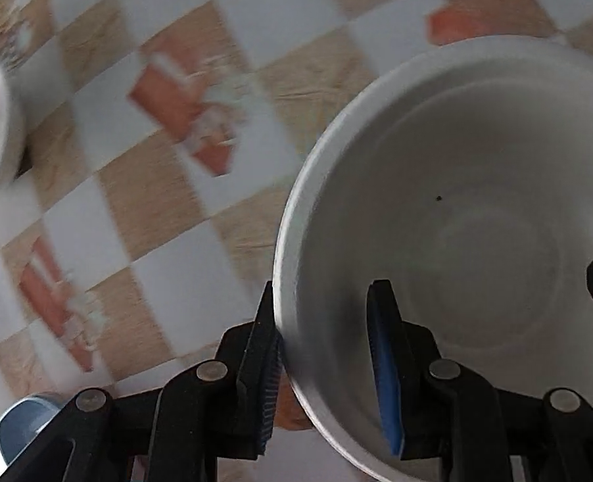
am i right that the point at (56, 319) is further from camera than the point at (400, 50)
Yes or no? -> yes
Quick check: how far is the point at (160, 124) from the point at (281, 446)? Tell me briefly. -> I get 218 millimetres.
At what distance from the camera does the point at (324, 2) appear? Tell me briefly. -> Its depth is about 221 millimetres.
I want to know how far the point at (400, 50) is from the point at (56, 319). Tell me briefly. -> I get 302 millimetres.
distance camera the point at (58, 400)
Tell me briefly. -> Looks like 254 millimetres.
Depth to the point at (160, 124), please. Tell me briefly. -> It's roughly 242 millimetres from the lens.
